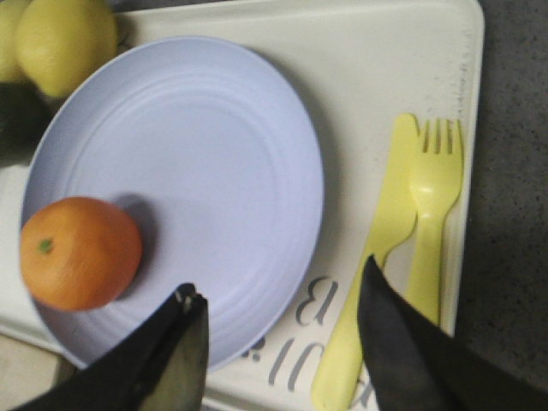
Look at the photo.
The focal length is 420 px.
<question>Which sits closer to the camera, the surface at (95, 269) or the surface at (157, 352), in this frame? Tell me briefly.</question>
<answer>That's the surface at (157, 352).</answer>
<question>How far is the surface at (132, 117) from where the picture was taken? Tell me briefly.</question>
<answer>Close to 12.6 inches.</answer>
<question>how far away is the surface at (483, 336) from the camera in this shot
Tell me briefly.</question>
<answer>Approximately 8.2 inches.</answer>
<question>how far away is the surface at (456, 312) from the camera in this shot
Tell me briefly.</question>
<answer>Close to 8.5 inches.</answer>
